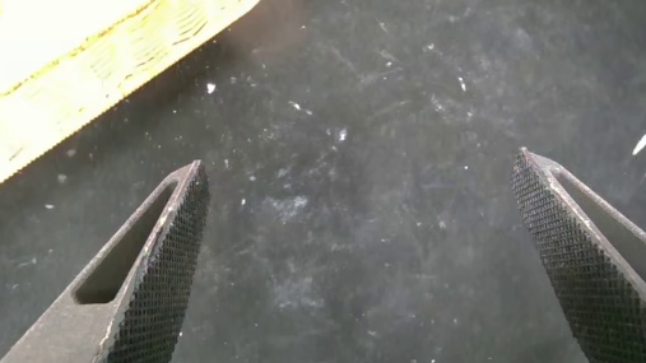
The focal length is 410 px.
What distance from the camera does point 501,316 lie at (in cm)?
25.1

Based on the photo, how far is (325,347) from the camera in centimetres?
23.2

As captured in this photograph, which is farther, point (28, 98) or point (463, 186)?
point (463, 186)

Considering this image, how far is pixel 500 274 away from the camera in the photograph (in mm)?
259

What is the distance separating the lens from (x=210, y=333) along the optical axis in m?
0.23

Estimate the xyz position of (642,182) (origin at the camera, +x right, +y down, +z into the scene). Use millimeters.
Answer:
(234, 1, 296)

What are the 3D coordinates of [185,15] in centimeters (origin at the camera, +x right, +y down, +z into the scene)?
(-8.2, -9.8, 24.5)

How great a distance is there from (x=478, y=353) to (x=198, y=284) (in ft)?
0.56

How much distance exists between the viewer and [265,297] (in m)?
0.23

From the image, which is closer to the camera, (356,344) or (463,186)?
(356,344)

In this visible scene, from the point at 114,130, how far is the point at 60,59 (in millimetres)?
57

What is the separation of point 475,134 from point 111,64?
0.767 feet

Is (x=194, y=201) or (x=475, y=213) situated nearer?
(x=194, y=201)

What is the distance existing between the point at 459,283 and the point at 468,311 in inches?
0.68

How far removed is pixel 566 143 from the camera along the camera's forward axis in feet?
0.97

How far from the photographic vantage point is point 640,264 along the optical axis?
8.1 cm

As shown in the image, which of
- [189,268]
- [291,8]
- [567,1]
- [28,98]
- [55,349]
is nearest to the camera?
[55,349]

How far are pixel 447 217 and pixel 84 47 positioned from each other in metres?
0.23

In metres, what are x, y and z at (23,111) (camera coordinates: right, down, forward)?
(-0.149, -0.035, 0.205)

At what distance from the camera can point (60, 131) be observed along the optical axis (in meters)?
0.24

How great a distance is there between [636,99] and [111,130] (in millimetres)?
381

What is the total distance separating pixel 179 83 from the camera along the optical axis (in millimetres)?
264

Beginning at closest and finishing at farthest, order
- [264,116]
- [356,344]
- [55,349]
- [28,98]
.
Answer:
[55,349]
[28,98]
[356,344]
[264,116]
